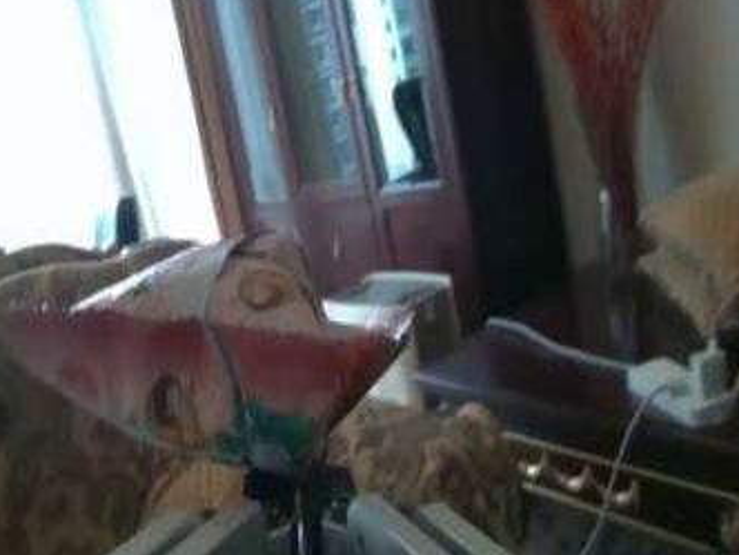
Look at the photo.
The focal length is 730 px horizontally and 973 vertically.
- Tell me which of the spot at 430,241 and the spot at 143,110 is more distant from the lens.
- That would be the spot at 143,110.
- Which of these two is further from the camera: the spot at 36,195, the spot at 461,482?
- I'd go with the spot at 36,195.
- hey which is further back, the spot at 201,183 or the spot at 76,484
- The spot at 201,183.
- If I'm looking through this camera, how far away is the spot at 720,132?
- Roughly 2.15 meters from the viewpoint.
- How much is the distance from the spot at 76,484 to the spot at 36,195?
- I get 2.23 meters.
